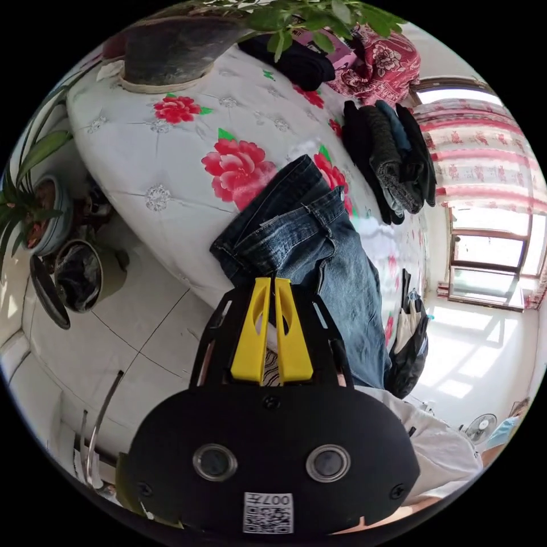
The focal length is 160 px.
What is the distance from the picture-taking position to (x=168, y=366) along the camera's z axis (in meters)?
0.838

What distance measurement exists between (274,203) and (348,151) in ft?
1.291

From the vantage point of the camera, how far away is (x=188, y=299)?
0.915 metres

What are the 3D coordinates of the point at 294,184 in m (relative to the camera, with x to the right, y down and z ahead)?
(0.032, -0.155, 0.236)

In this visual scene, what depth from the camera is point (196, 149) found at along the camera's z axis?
6.60 inches

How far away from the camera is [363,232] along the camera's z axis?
44.0 centimetres

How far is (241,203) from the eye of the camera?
8.60 inches

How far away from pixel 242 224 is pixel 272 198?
0.068m

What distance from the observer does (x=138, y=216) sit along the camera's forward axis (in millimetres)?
148

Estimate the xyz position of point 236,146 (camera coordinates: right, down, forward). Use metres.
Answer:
(-0.063, -0.215, 0.203)

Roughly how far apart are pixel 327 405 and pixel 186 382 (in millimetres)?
1290

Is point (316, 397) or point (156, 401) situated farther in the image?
point (156, 401)

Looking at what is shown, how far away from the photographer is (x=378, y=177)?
16.11 inches

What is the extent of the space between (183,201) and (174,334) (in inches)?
38.56

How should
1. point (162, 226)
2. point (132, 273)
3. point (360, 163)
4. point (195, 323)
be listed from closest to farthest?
point (162, 226), point (360, 163), point (132, 273), point (195, 323)

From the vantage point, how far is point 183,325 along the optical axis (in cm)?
89.8

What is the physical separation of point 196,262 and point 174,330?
923 mm

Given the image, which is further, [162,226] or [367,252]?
[367,252]

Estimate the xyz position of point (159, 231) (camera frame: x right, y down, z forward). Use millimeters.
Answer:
(-145, -59, 165)

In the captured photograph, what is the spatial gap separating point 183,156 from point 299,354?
0.854 feet

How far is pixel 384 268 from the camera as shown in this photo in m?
0.581

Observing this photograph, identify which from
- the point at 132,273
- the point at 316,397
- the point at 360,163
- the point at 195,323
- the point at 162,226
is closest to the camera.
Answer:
the point at 316,397
